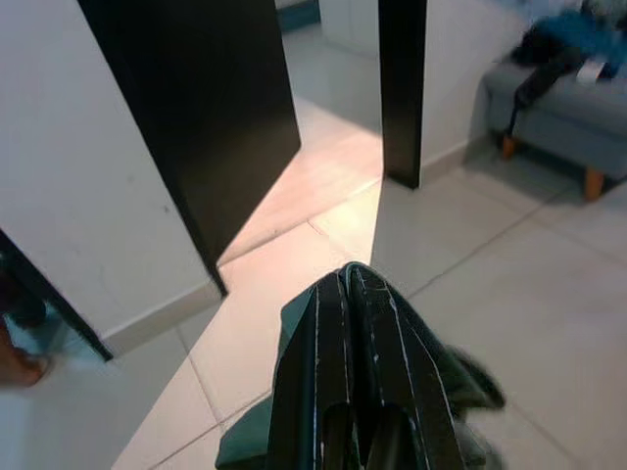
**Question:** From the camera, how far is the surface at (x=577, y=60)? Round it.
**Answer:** 104 cm

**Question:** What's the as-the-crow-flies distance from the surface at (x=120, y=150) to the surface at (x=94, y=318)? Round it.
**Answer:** 39 cm

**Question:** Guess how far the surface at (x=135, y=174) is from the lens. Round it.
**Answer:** 83 cm

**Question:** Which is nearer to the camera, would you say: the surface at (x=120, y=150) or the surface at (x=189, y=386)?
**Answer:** The surface at (x=120, y=150)

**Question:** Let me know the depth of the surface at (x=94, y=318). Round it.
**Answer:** 90 cm

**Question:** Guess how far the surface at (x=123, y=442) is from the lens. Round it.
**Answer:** 86 cm

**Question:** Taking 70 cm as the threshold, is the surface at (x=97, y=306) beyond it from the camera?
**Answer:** Yes

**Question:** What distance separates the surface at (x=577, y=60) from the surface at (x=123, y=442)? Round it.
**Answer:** 145 cm

